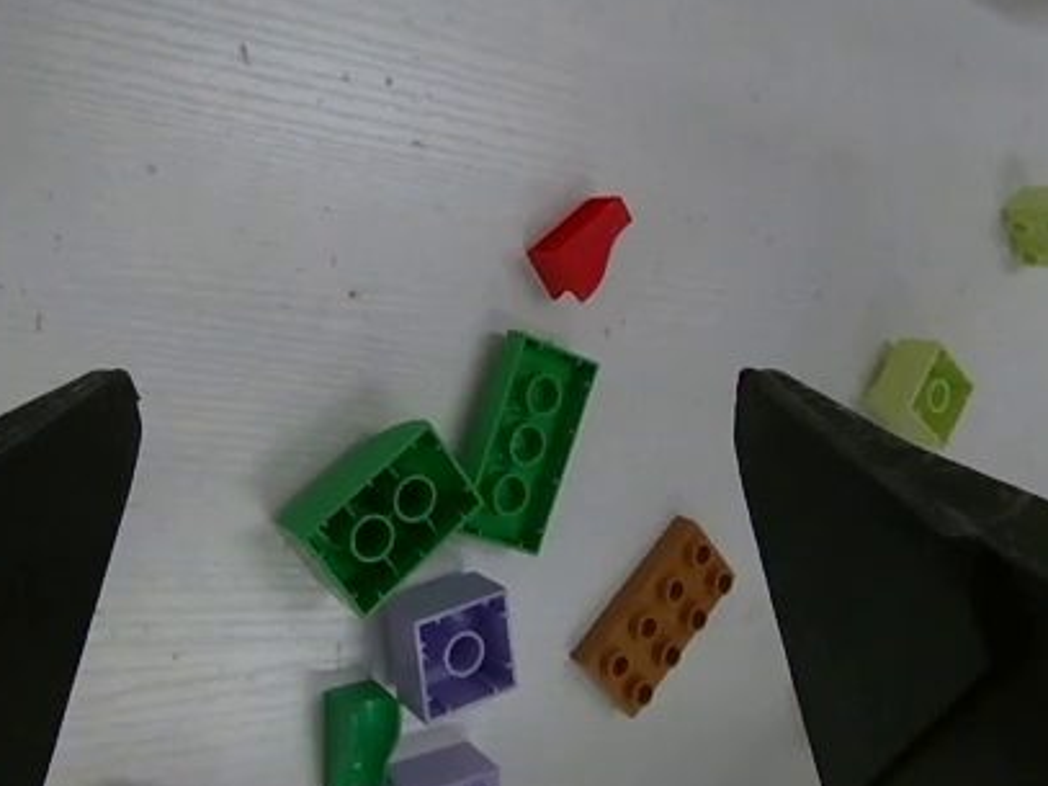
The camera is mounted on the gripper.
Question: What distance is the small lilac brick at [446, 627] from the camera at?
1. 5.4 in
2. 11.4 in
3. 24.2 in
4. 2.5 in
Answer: 2

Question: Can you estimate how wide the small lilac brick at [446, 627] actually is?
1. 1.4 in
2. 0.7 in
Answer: 1

